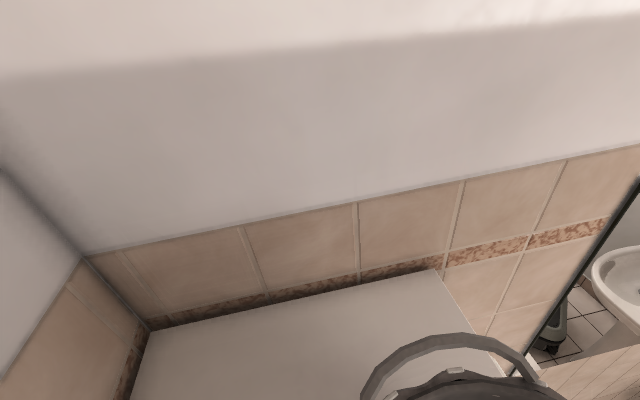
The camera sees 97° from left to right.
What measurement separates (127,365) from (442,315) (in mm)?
432

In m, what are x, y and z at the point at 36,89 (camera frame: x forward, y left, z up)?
(0.239, 0.238, 0.093)

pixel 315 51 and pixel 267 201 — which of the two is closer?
pixel 315 51

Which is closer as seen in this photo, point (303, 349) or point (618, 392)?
point (303, 349)

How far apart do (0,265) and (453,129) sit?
0.47 meters

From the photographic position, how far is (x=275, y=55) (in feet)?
0.84

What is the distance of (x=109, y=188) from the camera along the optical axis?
0.989ft

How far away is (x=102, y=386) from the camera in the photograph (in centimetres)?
33.4

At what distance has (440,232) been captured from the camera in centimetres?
43.2

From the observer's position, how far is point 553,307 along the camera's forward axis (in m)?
0.66

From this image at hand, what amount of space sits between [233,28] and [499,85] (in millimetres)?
279

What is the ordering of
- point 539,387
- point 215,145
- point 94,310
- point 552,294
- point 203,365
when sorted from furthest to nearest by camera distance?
1. point 552,294
2. point 203,365
3. point 94,310
4. point 215,145
5. point 539,387

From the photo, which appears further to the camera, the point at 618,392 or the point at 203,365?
the point at 618,392

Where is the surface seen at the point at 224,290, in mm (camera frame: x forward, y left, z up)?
(422, 141, -134)

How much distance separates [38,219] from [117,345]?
0.19 m

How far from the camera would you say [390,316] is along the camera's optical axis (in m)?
0.40

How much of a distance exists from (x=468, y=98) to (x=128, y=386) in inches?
21.70

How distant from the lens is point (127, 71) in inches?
9.57

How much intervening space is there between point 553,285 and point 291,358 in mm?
567

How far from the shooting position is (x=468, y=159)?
364 mm

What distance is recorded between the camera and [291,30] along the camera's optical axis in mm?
247

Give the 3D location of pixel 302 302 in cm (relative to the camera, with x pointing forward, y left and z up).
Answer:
(43.8, 2.7, -15.7)

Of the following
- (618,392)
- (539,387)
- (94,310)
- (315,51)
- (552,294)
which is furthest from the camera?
(618,392)
